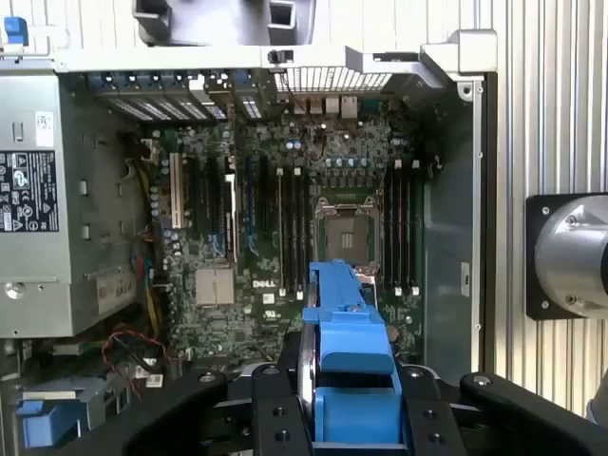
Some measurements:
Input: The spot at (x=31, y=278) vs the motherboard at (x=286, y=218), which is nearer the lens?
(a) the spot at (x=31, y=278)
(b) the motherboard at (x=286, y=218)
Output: a
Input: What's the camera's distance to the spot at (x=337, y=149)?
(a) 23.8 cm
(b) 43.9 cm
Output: b
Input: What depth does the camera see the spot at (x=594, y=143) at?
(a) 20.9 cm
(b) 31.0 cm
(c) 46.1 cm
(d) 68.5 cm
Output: c
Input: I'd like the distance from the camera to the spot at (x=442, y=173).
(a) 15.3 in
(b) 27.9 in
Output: a
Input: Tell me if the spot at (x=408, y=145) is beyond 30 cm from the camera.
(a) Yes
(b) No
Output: a
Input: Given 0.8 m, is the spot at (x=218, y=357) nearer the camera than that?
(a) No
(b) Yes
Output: b
